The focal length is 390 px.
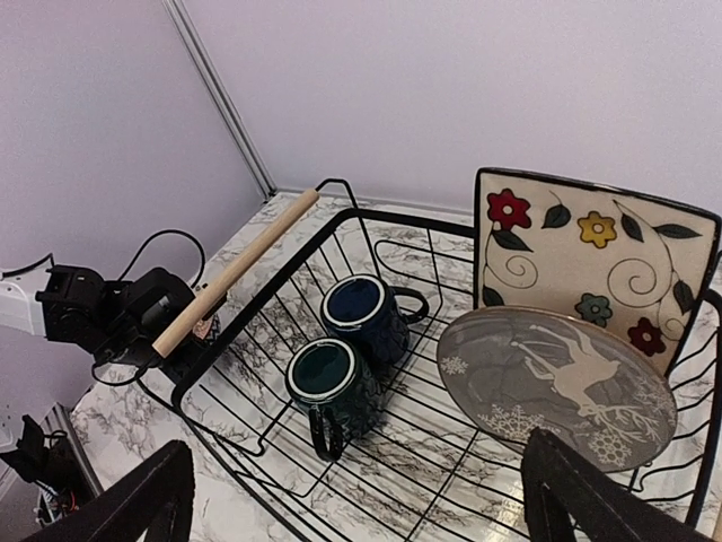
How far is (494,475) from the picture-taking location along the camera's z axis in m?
0.333

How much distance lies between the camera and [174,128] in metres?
0.754

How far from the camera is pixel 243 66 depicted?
705 mm

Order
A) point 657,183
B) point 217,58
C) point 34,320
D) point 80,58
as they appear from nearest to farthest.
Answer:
1. point 34,320
2. point 657,183
3. point 80,58
4. point 217,58

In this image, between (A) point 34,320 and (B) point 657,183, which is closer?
(A) point 34,320

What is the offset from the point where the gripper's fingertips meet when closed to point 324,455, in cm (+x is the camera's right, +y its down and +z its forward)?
(-2.7, 12.8, 25.2)

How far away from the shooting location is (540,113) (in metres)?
0.445

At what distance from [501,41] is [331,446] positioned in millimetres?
508

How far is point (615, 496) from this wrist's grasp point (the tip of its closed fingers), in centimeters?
6.4

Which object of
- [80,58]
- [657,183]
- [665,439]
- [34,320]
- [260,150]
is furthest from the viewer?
[260,150]

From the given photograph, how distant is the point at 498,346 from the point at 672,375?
25.7cm

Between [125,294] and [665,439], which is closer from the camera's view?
[665,439]

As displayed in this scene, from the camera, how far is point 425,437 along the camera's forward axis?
15.37 inches

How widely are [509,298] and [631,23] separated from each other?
1.121 ft

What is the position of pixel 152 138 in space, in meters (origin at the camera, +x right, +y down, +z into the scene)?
(-0.421, -0.275, 0.720)

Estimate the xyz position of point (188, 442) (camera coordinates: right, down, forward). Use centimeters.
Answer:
(-23.0, 24.5, 48.0)

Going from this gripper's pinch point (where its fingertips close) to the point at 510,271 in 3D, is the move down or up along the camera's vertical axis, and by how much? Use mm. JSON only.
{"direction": "up", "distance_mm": 49}

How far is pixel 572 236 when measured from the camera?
0.289 meters

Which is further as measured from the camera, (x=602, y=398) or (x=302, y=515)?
(x=302, y=515)

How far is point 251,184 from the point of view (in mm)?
950

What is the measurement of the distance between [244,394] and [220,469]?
11.3 cm

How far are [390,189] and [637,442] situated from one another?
0.594m

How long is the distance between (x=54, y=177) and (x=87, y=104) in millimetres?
156

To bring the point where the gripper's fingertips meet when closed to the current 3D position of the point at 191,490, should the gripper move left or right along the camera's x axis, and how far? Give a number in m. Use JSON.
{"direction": "left", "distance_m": 0.046}

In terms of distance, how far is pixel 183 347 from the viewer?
455mm

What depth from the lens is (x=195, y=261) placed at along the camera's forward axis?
0.872 metres

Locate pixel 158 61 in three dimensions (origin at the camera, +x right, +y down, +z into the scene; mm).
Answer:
(-412, -441, 679)
